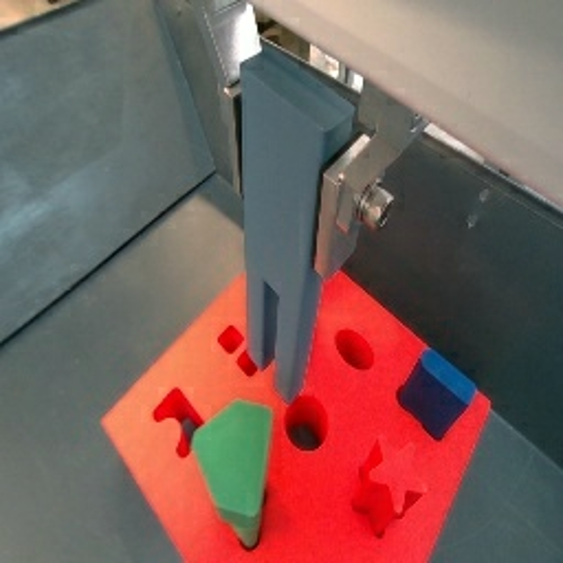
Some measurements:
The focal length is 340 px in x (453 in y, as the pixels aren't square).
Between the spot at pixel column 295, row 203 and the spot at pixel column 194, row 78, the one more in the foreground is the spot at pixel column 295, row 203.
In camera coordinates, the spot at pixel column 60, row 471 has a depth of 30cm.
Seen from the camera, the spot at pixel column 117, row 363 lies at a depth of 35cm.
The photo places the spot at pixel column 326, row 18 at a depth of 8cm.
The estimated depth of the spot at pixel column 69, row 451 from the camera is 31cm.
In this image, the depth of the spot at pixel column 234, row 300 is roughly 33cm.
